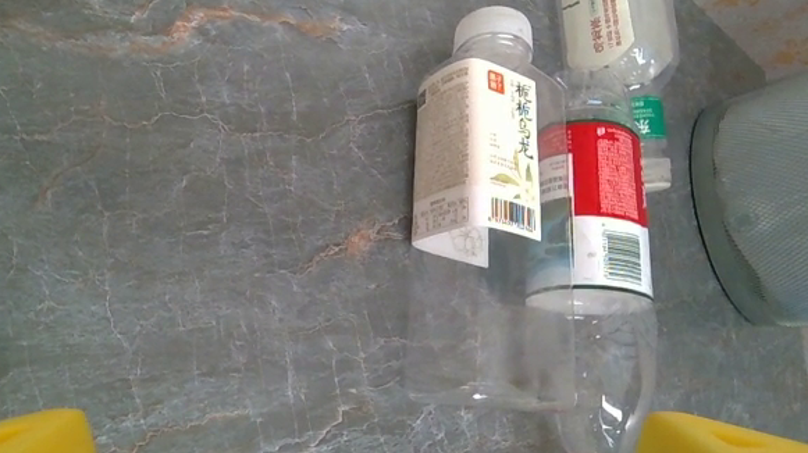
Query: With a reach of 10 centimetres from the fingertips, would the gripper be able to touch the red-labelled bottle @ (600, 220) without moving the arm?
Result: No.
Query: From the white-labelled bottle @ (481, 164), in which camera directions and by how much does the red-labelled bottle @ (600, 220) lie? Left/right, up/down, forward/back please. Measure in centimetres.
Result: Right by 6.7 centimetres, down by 2.2 centimetres and forward by 3.7 centimetres.
